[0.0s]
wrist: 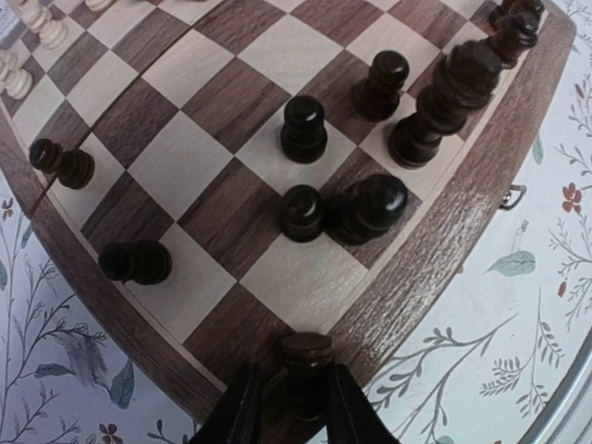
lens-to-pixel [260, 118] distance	0.108m
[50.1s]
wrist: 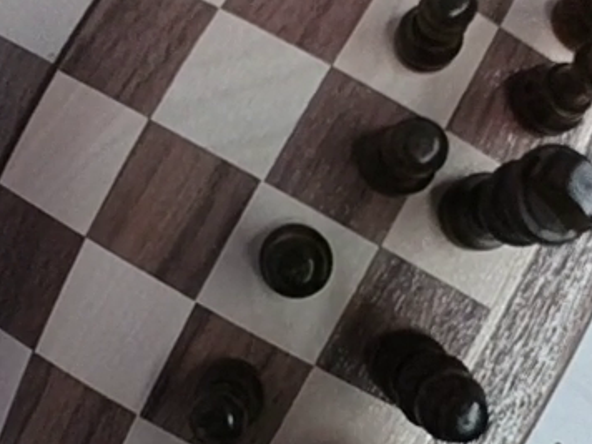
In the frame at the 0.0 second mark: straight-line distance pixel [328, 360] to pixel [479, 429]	0.104m
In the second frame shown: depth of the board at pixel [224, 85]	0.126m
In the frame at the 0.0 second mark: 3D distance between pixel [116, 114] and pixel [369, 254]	0.111m
